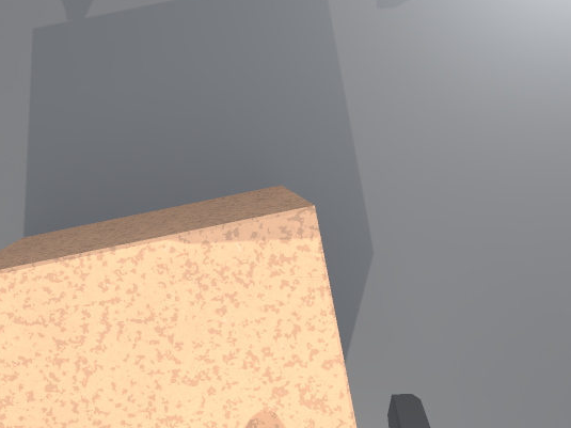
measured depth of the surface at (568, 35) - 23 cm
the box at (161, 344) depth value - 16 cm
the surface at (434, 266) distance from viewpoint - 23 cm
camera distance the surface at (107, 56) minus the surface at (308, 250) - 6 cm
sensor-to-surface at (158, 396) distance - 16 cm
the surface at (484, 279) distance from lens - 24 cm
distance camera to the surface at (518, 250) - 24 cm
